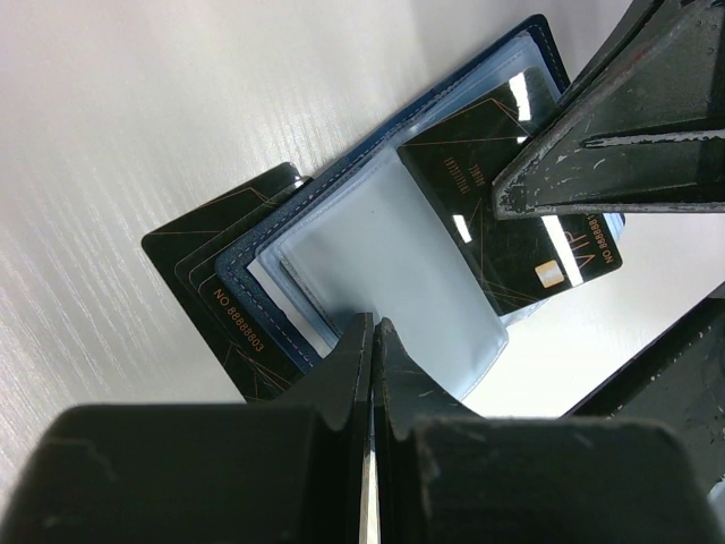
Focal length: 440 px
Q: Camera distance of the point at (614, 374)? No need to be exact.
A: 250 millimeters.
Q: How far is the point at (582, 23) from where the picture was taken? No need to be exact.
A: 203 millimeters.
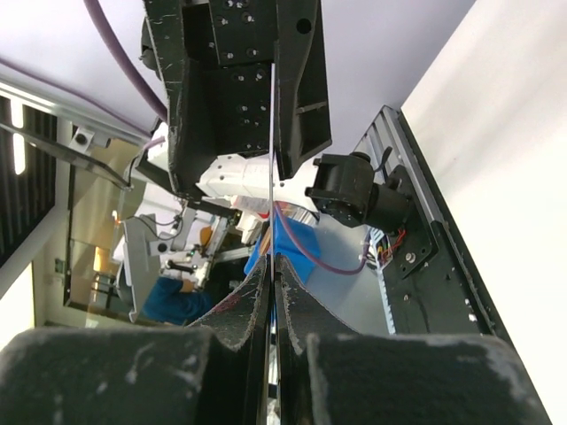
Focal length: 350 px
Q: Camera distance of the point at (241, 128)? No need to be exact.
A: 210 millimeters.
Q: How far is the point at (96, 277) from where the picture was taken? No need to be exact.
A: 4755 millimeters.
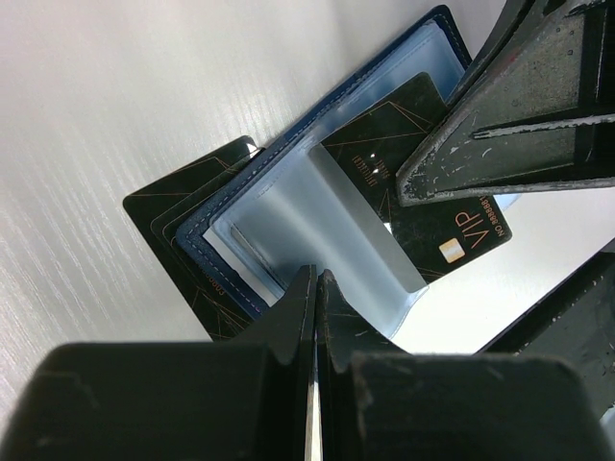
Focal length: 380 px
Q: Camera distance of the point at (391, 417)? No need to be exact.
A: 30 millimeters.
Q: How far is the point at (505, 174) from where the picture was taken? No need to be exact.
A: 145 millimeters.
